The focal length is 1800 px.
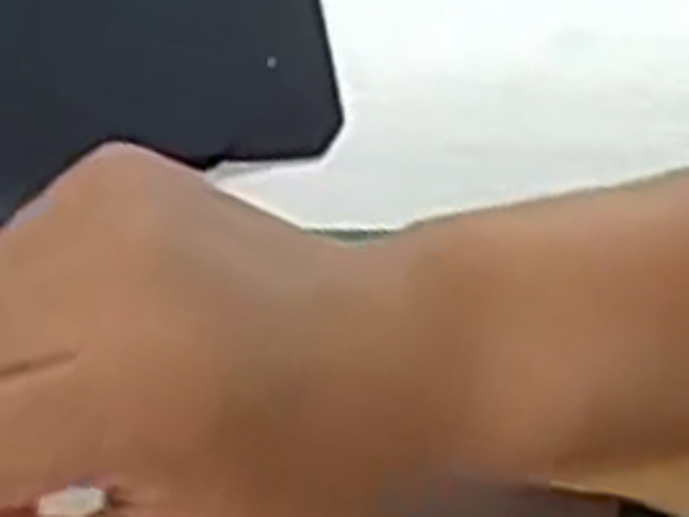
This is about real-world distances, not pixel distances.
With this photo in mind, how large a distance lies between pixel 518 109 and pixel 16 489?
263mm

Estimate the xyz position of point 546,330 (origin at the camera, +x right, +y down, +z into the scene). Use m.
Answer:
(0.039, 0.014, 0.352)

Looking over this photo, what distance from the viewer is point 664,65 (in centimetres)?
53.7

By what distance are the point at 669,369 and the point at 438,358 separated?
5.0cm

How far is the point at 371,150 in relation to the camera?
496 mm

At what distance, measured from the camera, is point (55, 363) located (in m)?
0.299

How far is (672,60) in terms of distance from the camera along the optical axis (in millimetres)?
539

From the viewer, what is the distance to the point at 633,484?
0.390m

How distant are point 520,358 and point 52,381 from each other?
0.099 metres

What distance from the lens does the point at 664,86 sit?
53.5 cm

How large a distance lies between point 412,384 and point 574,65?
0.219 m

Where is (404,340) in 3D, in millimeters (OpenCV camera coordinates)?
(11, 15, 340)

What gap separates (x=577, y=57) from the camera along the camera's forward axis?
1.752ft

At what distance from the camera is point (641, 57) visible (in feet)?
1.764

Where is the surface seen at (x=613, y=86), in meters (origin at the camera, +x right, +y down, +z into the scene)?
(0.077, -0.050, 0.530)

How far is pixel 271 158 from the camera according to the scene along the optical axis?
0.495 meters

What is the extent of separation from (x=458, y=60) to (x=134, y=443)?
25.9 cm
